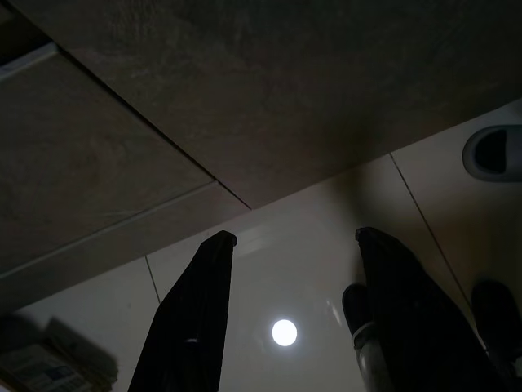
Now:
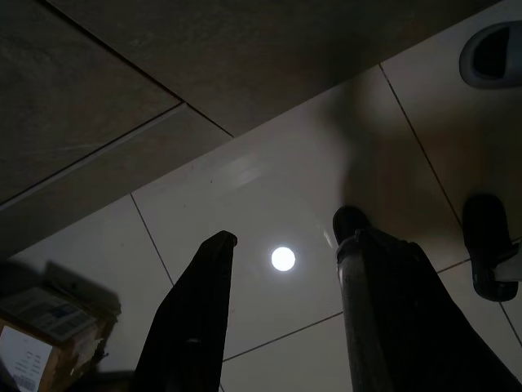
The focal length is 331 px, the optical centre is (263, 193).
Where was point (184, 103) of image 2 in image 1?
[216, 181]
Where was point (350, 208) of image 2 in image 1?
[360, 287]
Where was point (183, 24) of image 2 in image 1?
[233, 124]
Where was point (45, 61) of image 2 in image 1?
[119, 149]
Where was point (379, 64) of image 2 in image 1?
[390, 153]
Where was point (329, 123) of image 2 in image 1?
[342, 203]
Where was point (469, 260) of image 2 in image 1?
hidden
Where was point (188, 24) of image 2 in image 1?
[236, 124]
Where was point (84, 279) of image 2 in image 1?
[85, 339]
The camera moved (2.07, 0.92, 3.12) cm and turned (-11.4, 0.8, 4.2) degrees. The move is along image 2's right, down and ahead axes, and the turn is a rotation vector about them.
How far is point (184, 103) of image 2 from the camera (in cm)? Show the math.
Match in image 1: (216, 181)
Lens distortion: small
Without the rotation = (216, 181) rotated by (11.4, -0.8, -4.2) degrees = (207, 117)
Disparity in x = 207 - 184 = 23 px
Pixels from centre = 207 - 263 = -56 px
Depth = (focal length × move right - pixels from centre × move ahead) / disparity = (331 × 2.07 - (-56) × 3.12) / 23 = (685.17 - (-174.72)) / 23 = 859.89 / 23 = 37.4 cm
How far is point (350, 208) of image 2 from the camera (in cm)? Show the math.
Match in image 1: (360, 287)
Lens distortion: small
Without the rotation = (360, 287) rotated by (11.4, -0.8, -4.2) degrees = (356, 212)
Disparity in x = 356 - 350 = 6 px, too small to triangulate
Depth by eye ≈ 63.9 cm
